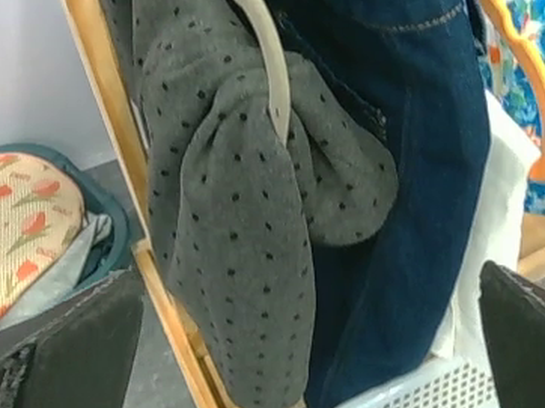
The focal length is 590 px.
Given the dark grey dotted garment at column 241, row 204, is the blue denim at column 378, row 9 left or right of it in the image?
right
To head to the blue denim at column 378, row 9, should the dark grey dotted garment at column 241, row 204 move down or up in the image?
up
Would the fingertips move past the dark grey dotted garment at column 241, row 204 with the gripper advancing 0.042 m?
no
